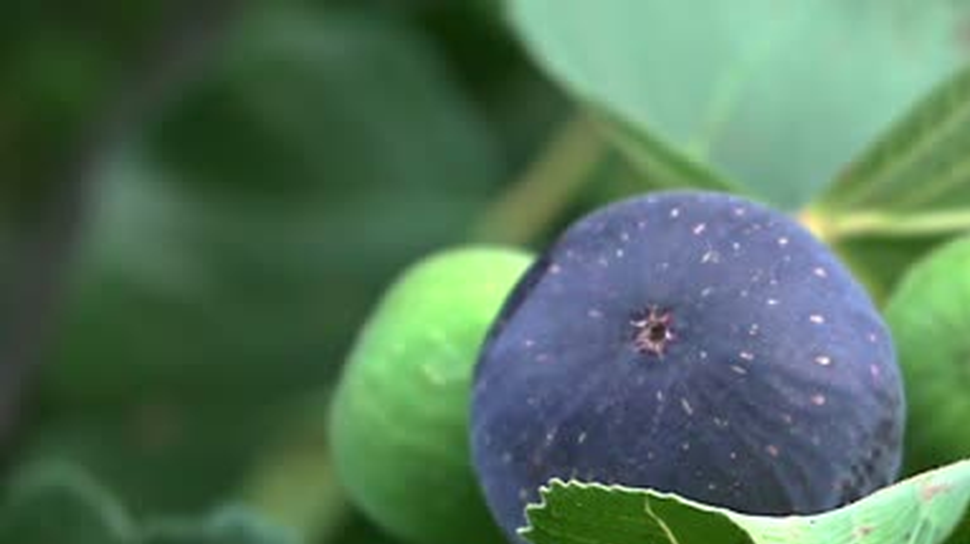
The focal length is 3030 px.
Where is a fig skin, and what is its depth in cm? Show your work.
Location: (690, 365)
Endpoints: (482, 365), (892, 365)
Size in pixels = 892 - 482 = 410 px
Real size ≈ 4.3 cm
Depth = focal length * real size / size in pixels = 3030 * 4.3 / 410 = 31.8 cm
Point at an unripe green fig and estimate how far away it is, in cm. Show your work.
Location: (421, 398)
Endpoints: (398, 537), (447, 251)
Size in pixels = sqrt((447 - 398)^2 + (537 - 251)^2) = 290 px
Real size ≈ 3.4 cm
Depth = focal length * real size / size in pixels = 3030 * 3.4 / 290 = 35.5 cm
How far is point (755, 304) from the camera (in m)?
0.318
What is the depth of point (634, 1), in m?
0.465
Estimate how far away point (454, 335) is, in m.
0.356
